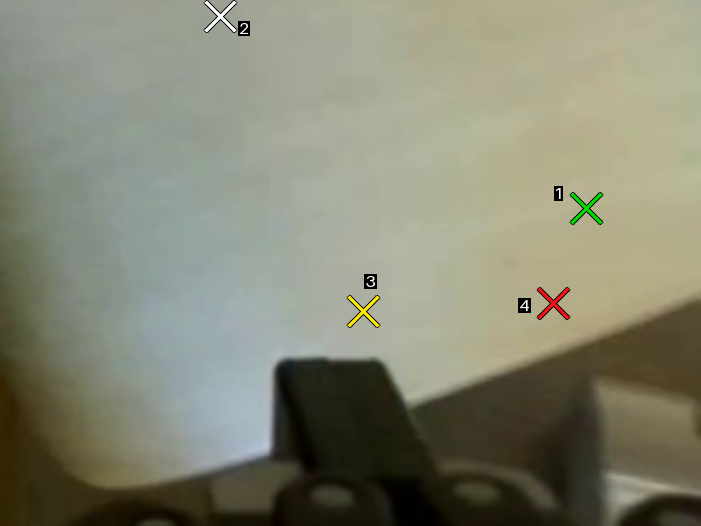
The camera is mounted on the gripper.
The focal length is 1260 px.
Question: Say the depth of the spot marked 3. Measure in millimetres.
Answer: 451

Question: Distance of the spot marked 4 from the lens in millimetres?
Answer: 449

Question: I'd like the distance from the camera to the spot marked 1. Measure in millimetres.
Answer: 436

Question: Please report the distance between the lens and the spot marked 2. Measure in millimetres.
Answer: 409

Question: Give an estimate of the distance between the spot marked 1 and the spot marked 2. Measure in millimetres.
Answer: 136

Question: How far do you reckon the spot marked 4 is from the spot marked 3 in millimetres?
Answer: 64

